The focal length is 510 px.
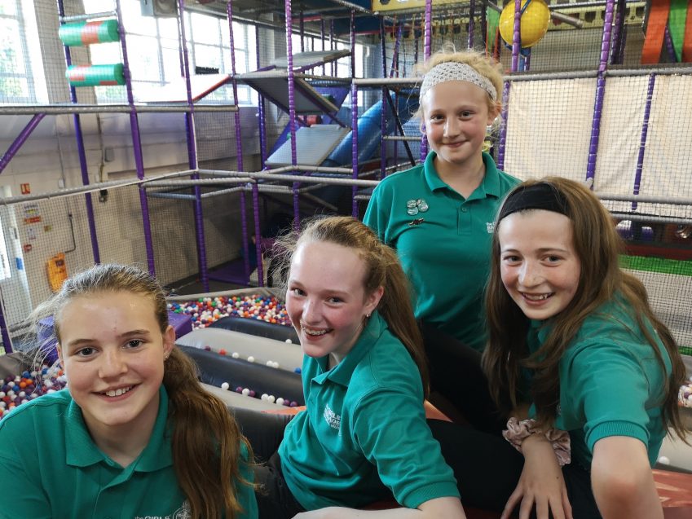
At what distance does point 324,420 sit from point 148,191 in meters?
5.06

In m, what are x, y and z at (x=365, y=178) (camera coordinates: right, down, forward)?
(0.27, -1.13, 7.15)

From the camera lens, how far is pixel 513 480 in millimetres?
1197

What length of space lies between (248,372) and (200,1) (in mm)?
4451

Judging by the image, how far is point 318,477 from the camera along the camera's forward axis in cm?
127

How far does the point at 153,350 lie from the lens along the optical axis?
1.05 metres

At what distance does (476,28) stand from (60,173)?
23.3 ft

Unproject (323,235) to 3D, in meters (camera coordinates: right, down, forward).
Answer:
(-0.06, -0.06, 1.25)

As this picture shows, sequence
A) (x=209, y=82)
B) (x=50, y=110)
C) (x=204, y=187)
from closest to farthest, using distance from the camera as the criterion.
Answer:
(x=50, y=110)
(x=209, y=82)
(x=204, y=187)

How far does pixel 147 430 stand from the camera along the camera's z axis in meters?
1.10

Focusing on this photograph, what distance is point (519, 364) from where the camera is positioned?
1260 mm

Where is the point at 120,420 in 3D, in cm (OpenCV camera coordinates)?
(-44, 31, 99)

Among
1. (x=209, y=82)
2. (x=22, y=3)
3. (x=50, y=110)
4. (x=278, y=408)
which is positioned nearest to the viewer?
(x=278, y=408)

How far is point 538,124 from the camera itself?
3340 mm

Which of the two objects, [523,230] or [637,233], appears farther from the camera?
[637,233]

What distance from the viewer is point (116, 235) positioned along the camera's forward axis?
5.43 metres

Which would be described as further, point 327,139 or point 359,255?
point 327,139

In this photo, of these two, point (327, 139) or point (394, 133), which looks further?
point (394, 133)

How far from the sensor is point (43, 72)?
15.2 ft

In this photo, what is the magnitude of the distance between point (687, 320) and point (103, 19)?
17.5 feet

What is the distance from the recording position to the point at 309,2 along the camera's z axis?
6.38 m

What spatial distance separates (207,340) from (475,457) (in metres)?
2.33

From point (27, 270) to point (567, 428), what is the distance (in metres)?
4.73
